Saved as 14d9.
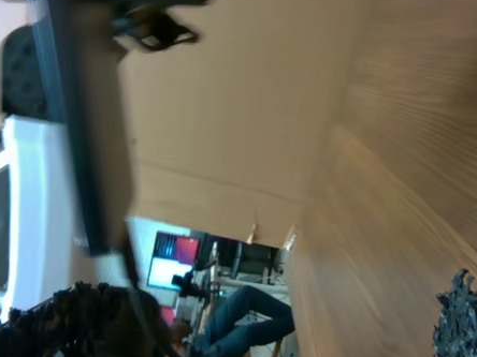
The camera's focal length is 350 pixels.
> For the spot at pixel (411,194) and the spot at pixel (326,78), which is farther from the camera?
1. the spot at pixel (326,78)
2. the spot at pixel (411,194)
1
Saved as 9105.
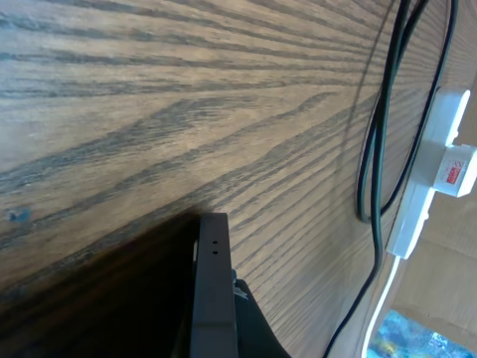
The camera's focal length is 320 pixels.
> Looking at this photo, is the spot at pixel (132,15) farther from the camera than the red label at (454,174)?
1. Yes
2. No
2
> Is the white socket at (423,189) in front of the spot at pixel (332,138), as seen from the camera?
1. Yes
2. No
2
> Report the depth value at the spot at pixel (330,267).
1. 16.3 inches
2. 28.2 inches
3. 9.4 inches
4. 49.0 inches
3
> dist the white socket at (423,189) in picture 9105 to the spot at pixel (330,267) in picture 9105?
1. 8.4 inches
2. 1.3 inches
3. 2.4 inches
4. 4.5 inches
1
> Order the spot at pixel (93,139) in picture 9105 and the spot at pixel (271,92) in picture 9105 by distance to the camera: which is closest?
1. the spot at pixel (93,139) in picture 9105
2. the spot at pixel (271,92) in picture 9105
1
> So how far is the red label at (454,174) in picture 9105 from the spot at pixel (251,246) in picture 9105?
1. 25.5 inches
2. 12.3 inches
2
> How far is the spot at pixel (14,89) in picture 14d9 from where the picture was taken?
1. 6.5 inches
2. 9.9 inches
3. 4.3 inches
2
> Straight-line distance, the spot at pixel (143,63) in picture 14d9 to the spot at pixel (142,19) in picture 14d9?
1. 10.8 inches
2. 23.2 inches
2
